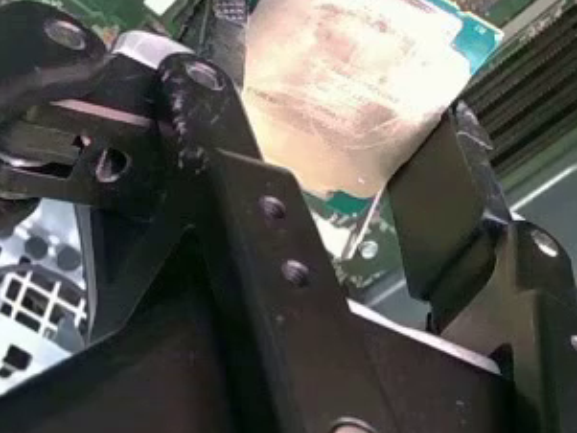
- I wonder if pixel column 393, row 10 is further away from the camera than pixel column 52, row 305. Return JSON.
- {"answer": false}
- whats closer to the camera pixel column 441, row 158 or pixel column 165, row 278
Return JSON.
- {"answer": "pixel column 165, row 278"}
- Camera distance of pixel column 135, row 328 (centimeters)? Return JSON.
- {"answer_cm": 7.5}
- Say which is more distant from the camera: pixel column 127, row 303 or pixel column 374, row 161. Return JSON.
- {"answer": "pixel column 374, row 161"}
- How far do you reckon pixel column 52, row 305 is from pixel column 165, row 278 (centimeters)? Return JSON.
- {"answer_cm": 23.1}
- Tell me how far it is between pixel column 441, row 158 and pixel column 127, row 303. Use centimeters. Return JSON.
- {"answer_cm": 7.0}
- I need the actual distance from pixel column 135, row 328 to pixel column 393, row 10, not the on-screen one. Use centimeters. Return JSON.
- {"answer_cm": 8.2}
